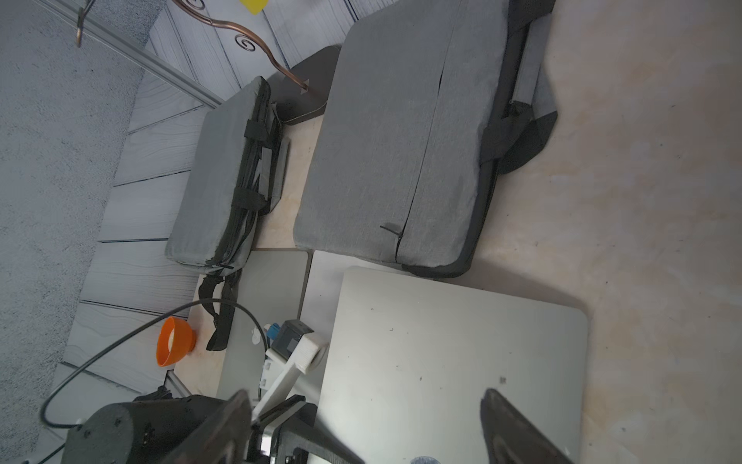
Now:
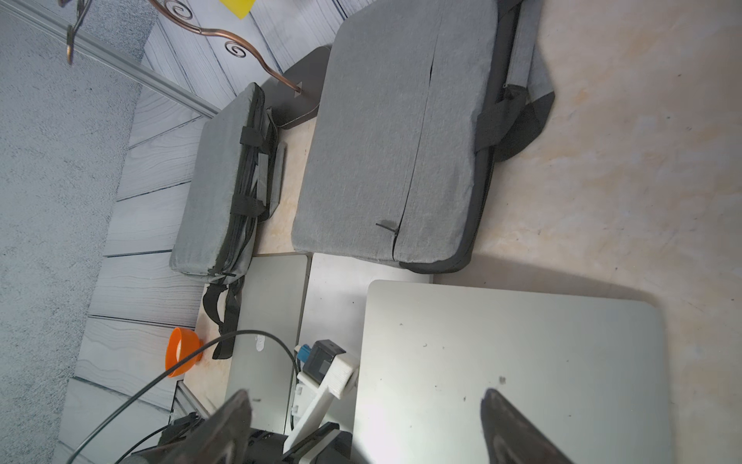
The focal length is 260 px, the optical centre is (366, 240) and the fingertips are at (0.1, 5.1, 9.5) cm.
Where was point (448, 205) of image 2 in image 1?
[451, 213]
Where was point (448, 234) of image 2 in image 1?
[450, 241]
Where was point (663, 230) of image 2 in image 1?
[650, 249]
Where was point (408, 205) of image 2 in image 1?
[412, 210]
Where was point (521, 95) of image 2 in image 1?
[525, 112]
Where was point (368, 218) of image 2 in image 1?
[372, 220]
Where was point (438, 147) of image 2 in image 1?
[444, 156]
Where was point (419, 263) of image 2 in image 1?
[421, 266]
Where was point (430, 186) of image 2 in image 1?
[435, 193]
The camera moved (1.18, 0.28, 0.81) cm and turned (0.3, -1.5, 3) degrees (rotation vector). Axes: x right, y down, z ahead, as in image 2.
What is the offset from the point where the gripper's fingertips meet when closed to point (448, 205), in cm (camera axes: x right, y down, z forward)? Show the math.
Match in image 1: (451, 213)
Lens distortion: small
Without the rotation = (451, 213) rotated by (-0.3, 1.5, -3) degrees = (457, 210)
Shift in x = 457 − 448 = 9 px, too small to triangulate
Depth ≈ 24.0 cm
Right of the camera ≈ 7.5 cm
Down from the camera ≈ -3.0 cm
From the fingertips = (right, down, depth) − fingertips = (7.5, -3.0, 24.0) − (0.1, 5.1, 9.5) = (7.4, -8.1, 14.5) cm
Between the fingers? no
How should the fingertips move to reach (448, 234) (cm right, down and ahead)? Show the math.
Match in image 1: (450, 241)
Lens distortion: small
Without the rotation = (450, 241) rotated by (-0.3, 1.5, -3) degrees = (458, 238)
Shift in x = 458 − 448 = 10 px
Pixels from centre = 458 − 366 = 92 px
Depth = (focal length × move right − pixels from centre × move ahead) / shift = (260 × 1.18 − 92 × 0.81) / 10 = (306.8 − 74.52) / 10 = 232.28 / 10 = 23.2 cm
Right of the camera = (x − centre x) × depth / focal length = (448 − 366) × 23.2 / 260 = 7.3 cm
Down from the camera = (y − centre y) × depth / focal length = (234 − 240) × 23.2 / 260 = -0.5 cm
From the fingertips = (right, down, depth) − fingertips = (7.3, -0.5, 23.2) − (0.1, 5.1, 9.5) = (7.2, -5.6, 13.7) cm
Between the fingers? no
